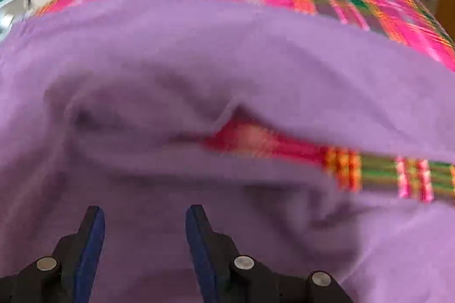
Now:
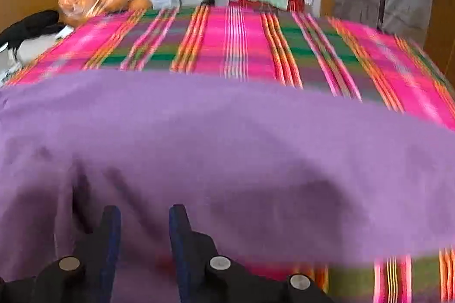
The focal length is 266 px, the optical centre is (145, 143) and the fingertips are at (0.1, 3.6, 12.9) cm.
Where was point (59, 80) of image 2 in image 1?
[88, 6]
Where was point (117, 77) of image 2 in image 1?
[146, 1]
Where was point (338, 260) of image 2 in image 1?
[361, 147]
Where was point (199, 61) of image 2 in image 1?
out of view
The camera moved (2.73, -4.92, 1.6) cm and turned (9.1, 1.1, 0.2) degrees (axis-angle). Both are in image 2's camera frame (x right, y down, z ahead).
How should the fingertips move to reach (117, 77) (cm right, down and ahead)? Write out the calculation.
Same point in image 1: (146, 1)
Lens distortion: too large to triangulate
Depth ≈ 29.8 cm
Right of the camera = (x - centre x) * depth / focal length = (117 - 145) * 29.8 / 266 = -3.1 cm
Down from the camera = (y - centre y) * depth / focal length = (77 - 143) * 29.8 / 266 = -7.4 cm
Offset = (right, down, depth) - fingertips = (-3.1, -7.4, 29.8) - (0.1, 3.6, 12.9) = (-3.2, -11.0, 16.9) cm
Would the fingertips close on that exact spot? no
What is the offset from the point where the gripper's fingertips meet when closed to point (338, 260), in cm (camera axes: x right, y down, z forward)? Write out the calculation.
Same point in image 1: (361, 147)
Lens distortion: too large to triangulate
Depth ≈ 12.3 cm
Right of the camera ≈ 12.3 cm
Down from the camera ≈ 7.4 cm
Offset = (right, down, depth) - fingertips = (12.3, 7.4, 12.3) - (0.1, 3.6, 12.9) = (12.2, 3.8, -0.6) cm
Would the fingertips close on that exact spot? no
